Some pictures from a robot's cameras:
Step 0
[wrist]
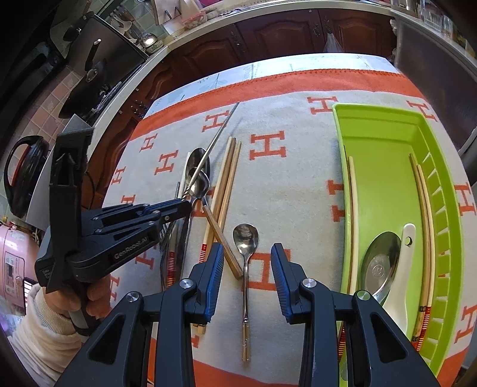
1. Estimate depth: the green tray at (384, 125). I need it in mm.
148 millimeters
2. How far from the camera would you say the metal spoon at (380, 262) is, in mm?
123 millimeters
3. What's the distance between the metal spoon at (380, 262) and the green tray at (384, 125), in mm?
148 millimeters
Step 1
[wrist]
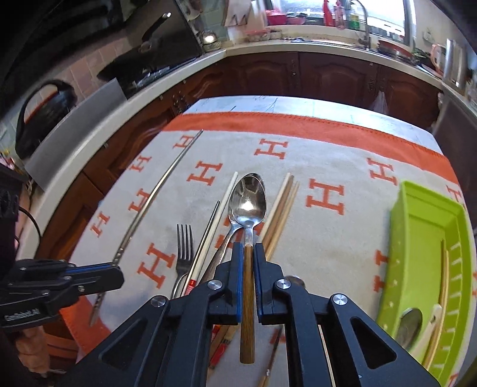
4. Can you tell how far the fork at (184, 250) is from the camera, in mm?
197 millimeters
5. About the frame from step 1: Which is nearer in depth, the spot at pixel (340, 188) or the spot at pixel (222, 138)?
The spot at pixel (340, 188)
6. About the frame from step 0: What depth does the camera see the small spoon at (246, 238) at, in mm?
175 millimeters
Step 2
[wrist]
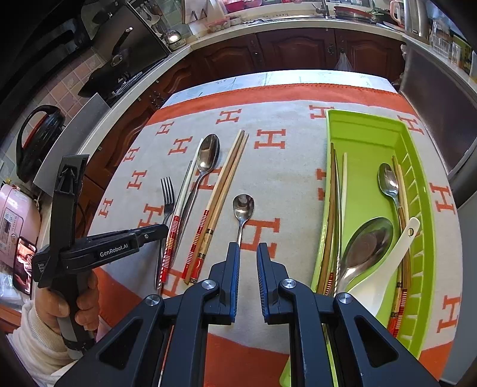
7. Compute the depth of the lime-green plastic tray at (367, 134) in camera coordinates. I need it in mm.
199 millimeters
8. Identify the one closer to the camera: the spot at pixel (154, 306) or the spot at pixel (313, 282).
The spot at pixel (154, 306)
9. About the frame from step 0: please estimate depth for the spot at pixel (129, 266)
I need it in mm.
231 millimeters
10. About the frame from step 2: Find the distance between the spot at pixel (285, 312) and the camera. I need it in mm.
66 millimeters
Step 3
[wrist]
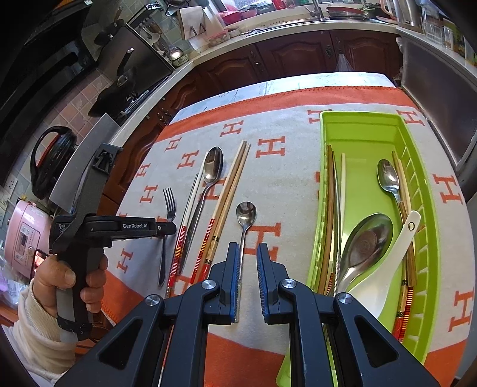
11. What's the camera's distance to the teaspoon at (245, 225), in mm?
218 millimeters
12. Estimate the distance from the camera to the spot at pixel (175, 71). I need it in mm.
717 millimeters
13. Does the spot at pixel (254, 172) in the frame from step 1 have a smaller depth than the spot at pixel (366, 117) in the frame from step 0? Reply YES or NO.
NO
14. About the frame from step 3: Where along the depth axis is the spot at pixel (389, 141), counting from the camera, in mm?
188 millimeters
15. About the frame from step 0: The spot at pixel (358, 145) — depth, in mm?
175 millimeters
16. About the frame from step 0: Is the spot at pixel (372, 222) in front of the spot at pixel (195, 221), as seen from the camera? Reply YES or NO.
YES
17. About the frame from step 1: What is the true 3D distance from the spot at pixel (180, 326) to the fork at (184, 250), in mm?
154 millimeters
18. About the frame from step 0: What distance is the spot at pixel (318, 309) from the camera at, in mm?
61 millimeters
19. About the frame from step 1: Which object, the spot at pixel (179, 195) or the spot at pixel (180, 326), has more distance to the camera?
The spot at pixel (179, 195)
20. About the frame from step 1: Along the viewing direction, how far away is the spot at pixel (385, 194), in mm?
188 millimeters
